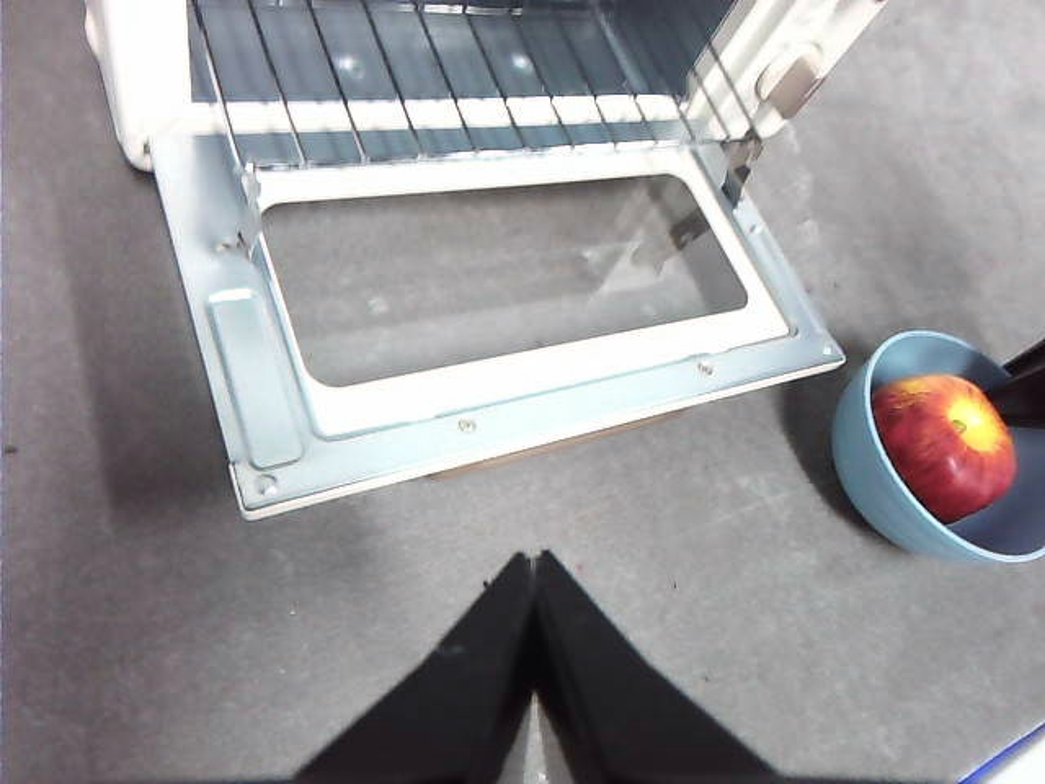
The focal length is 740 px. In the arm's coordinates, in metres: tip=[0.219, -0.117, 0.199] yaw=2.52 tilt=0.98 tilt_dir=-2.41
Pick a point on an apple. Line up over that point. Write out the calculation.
Apple: pixel (944, 436)
Going straight down, the gripper lands at: (384, 744)
Error right in the picture: about 0.237 m
Error up in the picture: about 0.129 m
Picture right, in the arm's axes = (cos(yaw), sin(yaw)) = (cos(2.52), sin(2.52)) = (-0.813, 0.582)
Picture up, in the arm's axes = (-sin(yaw), cos(yaw)) = (-0.582, -0.813)
Move = error right * picture right + error up * picture up = 0.237 * (-0.813, 0.582) + 0.129 * (-0.582, -0.813) = (-0.268, 0.033) m
New position = tip + move = (0.219, -0.117) + (-0.268, 0.033) = (-0.049, -0.084) m
Length of the move = sqrt((-0.268)^2 + 0.033^2) = 0.270 m
Lined up to begin with (within 0.02 m)? 0.270 >= 0.02, so no
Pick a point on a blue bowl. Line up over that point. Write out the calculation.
Blue bowl: pixel (1003, 531)
Going straight down, the gripper lands at: (384, 744)
Error right in the picture: about 0.290 m
Error up in the picture: about 0.101 m
Picture right, in the arm's axes = (cos(yaw), sin(yaw)) = (cos(2.52), sin(2.52)) = (-0.813, 0.582)
Picture up, in the arm's axes = (-sin(yaw), cos(yaw)) = (-0.582, -0.813)
Move = error right * picture right + error up * picture up = 0.290 * (-0.813, 0.582) + 0.101 * (-0.582, -0.813) = (-0.295, 0.087) m
New position = tip + move = (0.219, -0.117) + (-0.295, 0.087) = (-0.076, -0.030) m
Length of the move = sqrt((-0.295)^2 + 0.087^2) = 0.308 m
Lined up to begin with (within 0.02 m)? 0.308 >= 0.02, so no
